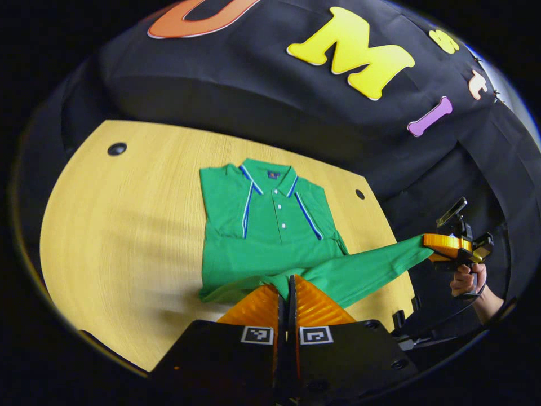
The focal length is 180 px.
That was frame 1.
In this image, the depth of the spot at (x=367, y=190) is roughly 27.6 in.
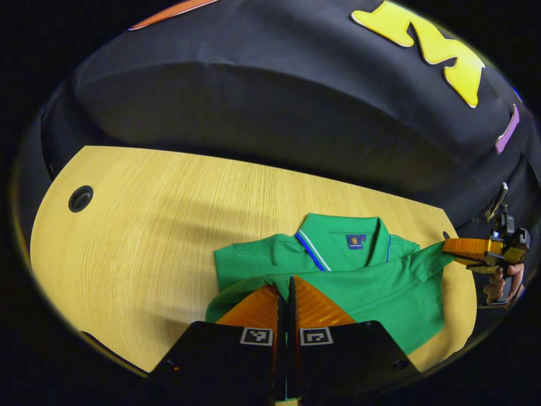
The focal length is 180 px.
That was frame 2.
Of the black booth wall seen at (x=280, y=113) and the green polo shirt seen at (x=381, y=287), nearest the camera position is the green polo shirt.
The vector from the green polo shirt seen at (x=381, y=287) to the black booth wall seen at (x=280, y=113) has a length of 11.8 in.
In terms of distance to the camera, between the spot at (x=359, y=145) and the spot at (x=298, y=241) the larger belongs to the spot at (x=359, y=145).
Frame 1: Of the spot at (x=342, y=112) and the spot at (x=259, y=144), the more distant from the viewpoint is the spot at (x=259, y=144).
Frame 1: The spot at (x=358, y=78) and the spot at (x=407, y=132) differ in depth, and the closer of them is the spot at (x=358, y=78).
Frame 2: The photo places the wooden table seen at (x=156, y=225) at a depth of 6.7 in.
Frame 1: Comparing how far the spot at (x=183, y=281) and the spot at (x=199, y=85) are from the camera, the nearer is the spot at (x=183, y=281).
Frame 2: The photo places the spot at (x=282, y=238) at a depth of 7.6 in.
